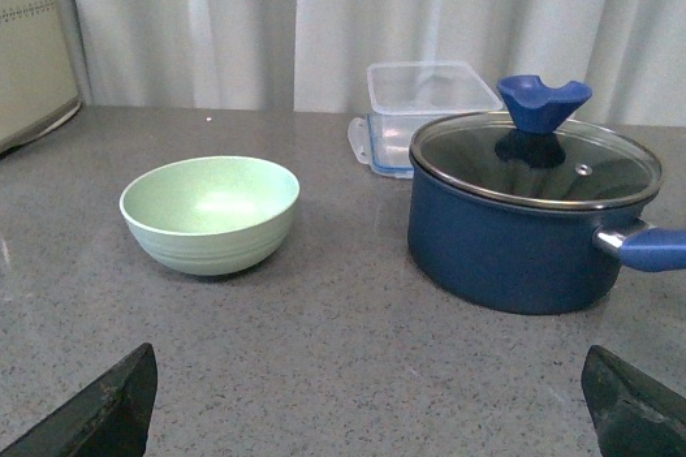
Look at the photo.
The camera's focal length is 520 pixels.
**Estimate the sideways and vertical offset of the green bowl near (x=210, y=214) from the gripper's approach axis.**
It's 101mm left and 133mm down in the gripper's frame.

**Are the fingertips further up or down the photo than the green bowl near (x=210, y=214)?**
In the photo, the fingertips appear further down.

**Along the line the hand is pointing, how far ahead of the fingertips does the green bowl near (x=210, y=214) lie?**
I'd say 321mm.

